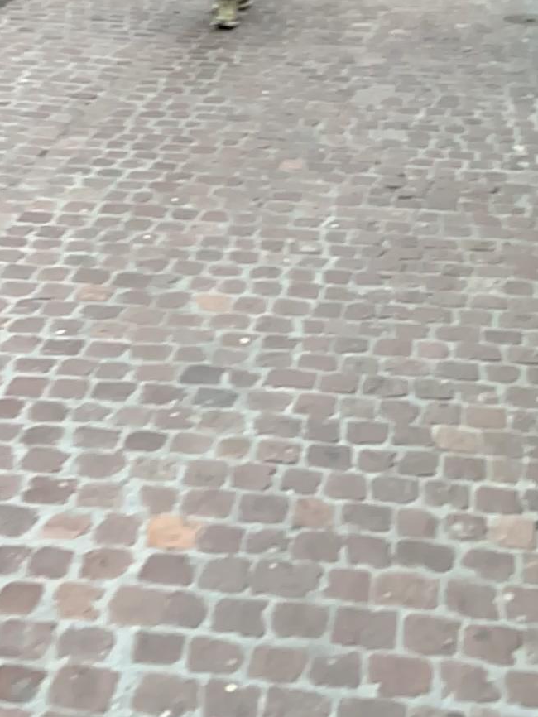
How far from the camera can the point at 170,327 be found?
3.34 m

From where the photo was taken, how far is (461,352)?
322 cm

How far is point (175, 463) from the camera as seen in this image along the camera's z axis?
2772 mm

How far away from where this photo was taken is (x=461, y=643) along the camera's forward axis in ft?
7.43

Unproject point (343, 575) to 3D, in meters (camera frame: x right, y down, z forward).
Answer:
(0.13, 0.39, 2.44)

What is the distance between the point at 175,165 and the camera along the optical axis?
4.46m

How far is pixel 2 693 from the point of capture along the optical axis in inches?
84.9

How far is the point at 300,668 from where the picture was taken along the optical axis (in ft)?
7.26

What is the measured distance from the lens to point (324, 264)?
3703 millimetres

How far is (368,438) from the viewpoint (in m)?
2.86

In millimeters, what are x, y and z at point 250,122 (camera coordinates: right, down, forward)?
(-70, -890, 4890)
